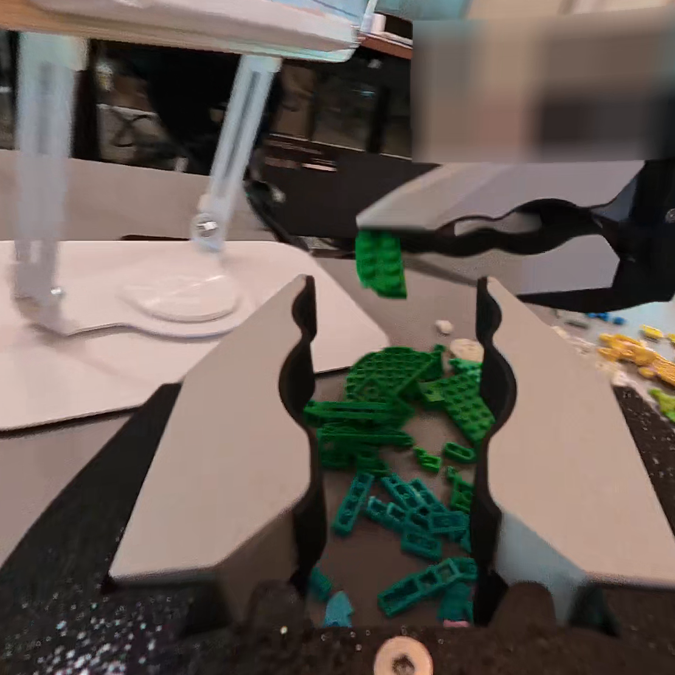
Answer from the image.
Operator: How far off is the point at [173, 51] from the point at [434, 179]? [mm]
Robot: Roughly 2092 mm.
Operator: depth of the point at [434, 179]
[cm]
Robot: Roughly 16.6 cm.
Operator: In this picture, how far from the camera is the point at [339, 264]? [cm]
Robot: Roughly 41.7 cm.
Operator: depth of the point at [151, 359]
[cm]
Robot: Roughly 26.3 cm.
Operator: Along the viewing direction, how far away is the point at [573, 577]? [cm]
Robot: Roughly 6.0 cm.
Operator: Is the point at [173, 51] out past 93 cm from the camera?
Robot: Yes.
